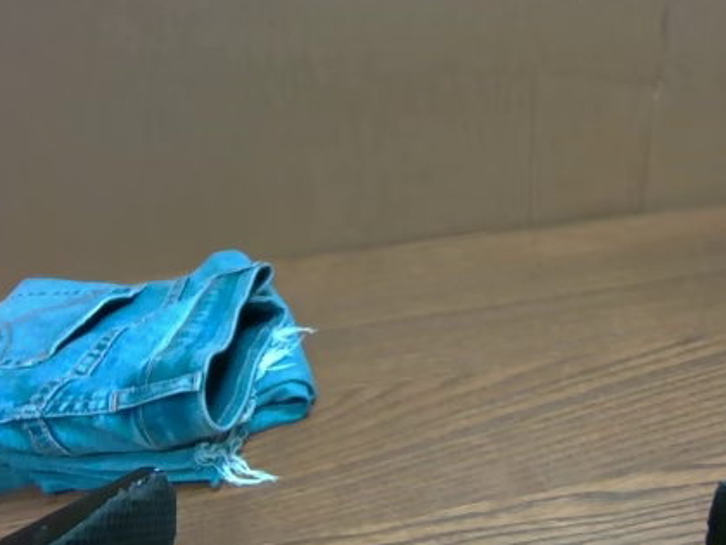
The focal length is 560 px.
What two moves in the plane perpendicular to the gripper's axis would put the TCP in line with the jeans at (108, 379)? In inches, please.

Left: 7.6 inches, down: 4.3 inches.

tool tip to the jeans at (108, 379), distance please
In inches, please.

11.7 inches.

